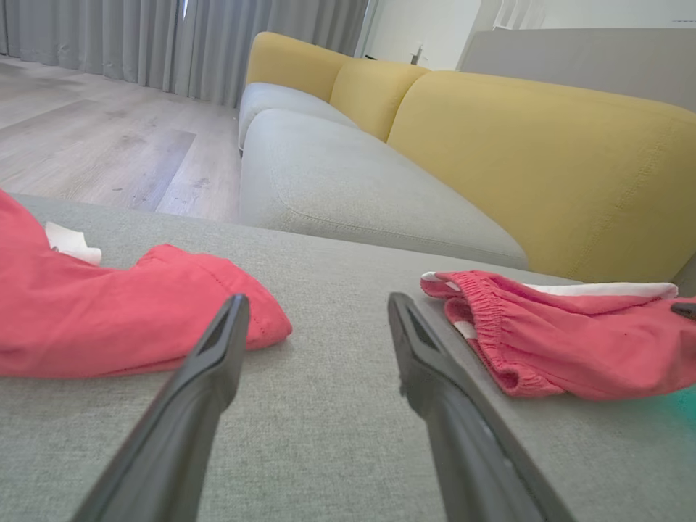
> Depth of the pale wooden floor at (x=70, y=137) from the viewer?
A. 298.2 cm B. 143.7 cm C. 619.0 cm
B
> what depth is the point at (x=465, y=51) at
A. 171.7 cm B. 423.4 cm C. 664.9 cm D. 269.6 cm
A
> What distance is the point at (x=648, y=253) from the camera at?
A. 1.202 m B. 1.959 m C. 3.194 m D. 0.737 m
D
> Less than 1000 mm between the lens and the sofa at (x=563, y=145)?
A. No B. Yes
B
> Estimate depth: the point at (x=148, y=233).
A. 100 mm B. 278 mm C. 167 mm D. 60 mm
B
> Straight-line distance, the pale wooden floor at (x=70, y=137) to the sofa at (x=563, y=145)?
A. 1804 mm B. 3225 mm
A
